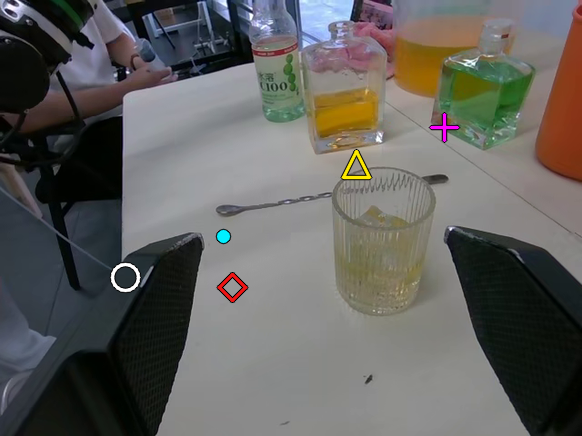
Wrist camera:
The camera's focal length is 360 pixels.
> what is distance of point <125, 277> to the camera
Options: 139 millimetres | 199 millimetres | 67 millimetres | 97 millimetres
67 millimetres
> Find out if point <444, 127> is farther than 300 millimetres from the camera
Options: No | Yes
Yes
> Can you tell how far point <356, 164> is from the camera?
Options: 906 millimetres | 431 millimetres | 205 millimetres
431 millimetres
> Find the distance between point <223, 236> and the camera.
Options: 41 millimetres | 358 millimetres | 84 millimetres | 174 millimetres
358 millimetres
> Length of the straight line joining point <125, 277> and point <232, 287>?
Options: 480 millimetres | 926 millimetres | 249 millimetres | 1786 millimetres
249 millimetres
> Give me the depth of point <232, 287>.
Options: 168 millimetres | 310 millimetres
310 millimetres
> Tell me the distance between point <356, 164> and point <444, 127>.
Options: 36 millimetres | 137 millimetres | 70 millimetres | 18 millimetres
137 millimetres
